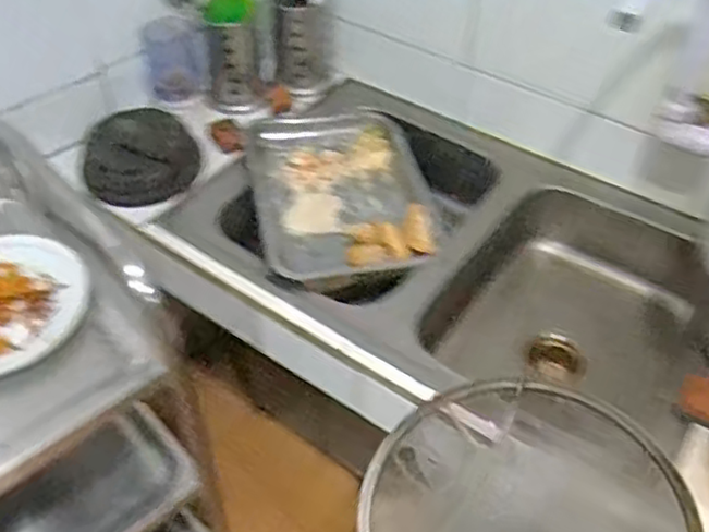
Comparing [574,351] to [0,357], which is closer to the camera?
[0,357]

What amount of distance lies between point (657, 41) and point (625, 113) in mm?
116

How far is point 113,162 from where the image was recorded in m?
1.113

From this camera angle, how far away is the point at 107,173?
1.105 meters

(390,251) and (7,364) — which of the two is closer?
(7,364)

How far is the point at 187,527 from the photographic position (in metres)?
1.243

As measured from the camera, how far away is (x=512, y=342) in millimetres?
1156

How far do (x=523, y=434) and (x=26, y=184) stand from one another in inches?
33.44

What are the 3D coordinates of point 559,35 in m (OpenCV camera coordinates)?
(0.295, -0.332, 1.090)

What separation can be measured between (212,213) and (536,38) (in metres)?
0.545

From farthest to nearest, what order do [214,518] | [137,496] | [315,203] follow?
[214,518], [315,203], [137,496]

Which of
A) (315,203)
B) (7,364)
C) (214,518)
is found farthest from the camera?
(214,518)

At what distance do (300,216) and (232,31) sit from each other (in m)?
0.342

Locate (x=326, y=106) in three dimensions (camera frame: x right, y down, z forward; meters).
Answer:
(-0.049, -0.278, 1.316)

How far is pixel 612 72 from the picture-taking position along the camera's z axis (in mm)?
1057

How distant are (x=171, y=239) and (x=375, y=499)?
0.648 meters

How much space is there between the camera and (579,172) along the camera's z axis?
116.4 cm

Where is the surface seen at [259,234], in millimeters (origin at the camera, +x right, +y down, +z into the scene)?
(-139, -45, 1105)

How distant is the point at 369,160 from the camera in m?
1.201

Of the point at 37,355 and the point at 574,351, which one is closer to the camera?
the point at 37,355

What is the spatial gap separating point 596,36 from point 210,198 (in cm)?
60.3

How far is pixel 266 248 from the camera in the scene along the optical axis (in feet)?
3.550

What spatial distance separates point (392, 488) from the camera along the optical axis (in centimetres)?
59.3
